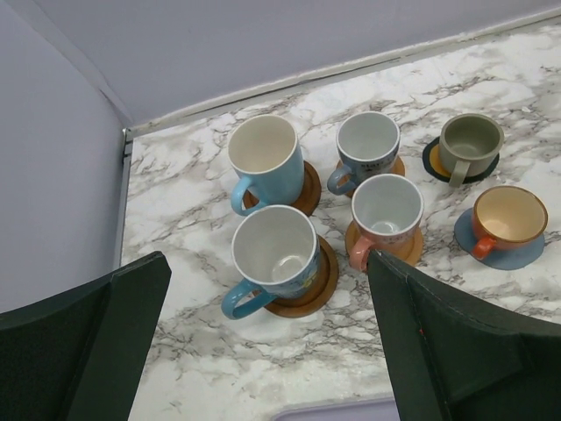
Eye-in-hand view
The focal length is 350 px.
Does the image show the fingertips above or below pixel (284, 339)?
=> The fingertips appear above pixel (284, 339) in the image.
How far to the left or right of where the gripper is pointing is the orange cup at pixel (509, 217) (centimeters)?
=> That's 24.3 cm to the right.
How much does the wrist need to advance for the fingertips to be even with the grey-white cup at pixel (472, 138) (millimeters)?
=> About 264 mm along the axis.
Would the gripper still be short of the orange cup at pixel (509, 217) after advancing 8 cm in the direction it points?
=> Yes.
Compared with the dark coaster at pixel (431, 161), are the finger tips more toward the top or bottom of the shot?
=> The finger tips are closer to the bottom edge than the dark coaster at pixel (431, 161).
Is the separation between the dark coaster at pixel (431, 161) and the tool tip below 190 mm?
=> No.
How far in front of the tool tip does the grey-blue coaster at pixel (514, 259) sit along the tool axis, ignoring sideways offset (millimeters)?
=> Approximately 119 mm.
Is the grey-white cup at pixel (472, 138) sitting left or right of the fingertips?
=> The grey-white cup at pixel (472, 138)? right.
